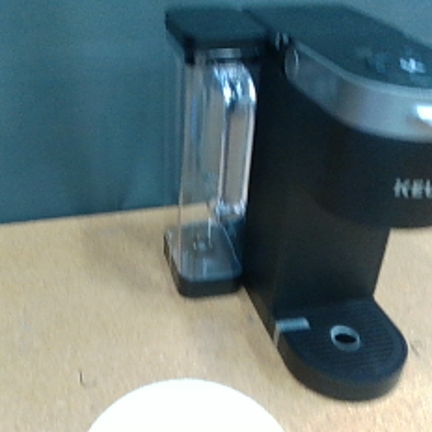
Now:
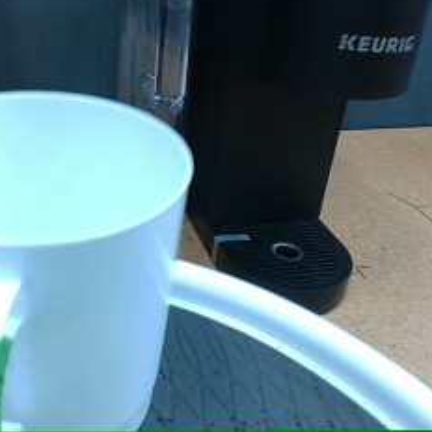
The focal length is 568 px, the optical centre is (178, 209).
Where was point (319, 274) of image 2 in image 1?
[376, 362]
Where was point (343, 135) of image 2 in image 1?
hidden
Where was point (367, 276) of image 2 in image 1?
[421, 353]
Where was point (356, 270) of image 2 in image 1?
[410, 349]
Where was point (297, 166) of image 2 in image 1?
[351, 255]
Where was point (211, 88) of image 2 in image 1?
[270, 190]
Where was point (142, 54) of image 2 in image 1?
[207, 164]
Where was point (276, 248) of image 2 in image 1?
[335, 335]
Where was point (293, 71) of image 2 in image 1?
[349, 204]
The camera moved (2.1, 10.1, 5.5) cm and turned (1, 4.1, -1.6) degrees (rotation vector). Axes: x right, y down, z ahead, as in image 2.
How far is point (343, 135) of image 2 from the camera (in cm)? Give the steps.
Same point in image 1: hidden, so can't triangulate
Depth by eye ≈ 86.7 cm
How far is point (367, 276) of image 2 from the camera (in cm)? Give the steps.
Same point in image 1: (421, 353)
Lens distortion: small
With the camera's turn undone = (421, 353) rotated by (-1, -4.1, 1.6) degrees = (371, 366)
Disparity in y = 366 - 276 = 90 px
Pixels from centre = 366 - 209 = 157 px
Depth = (focal length * move down - pixels from centre * move ahead) / disparity = (568 * 10.1 - 157 * 5.5) / 90 = (5736.8 - 863.5) / 90 = 4873.3 / 90 = 54.1 cm
